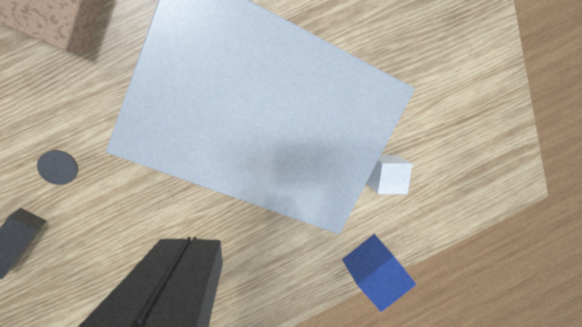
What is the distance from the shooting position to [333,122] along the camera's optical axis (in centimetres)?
23.8

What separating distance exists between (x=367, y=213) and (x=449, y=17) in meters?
0.166

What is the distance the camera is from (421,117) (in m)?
0.275

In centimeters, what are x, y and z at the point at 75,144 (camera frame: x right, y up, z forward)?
(-14.8, 1.3, 23.3)

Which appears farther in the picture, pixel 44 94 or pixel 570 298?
pixel 570 298

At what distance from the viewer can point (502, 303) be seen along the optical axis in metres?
1.624

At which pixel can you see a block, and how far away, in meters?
[390, 175], 0.257 meters

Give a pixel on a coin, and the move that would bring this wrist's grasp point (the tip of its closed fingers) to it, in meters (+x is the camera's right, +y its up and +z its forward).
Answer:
(57,167), offset (-0.136, 0.018, 0.149)

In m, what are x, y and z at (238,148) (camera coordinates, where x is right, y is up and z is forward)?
(-0.036, 0.010, 0.231)

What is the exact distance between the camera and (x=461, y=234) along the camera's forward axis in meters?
0.316

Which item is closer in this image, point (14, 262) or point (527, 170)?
point (14, 262)

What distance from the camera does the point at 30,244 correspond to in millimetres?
246

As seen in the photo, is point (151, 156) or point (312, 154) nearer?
point (151, 156)

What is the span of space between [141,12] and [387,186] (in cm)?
20.9

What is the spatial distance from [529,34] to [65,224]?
1.546 m

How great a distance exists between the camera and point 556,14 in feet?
4.108

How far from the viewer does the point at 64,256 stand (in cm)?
25.3

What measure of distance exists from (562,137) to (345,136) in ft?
5.267

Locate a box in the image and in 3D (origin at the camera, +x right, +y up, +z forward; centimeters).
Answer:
(256, 110), at (-2.3, 3.5, 22.6)

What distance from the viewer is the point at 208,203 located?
0.860 ft
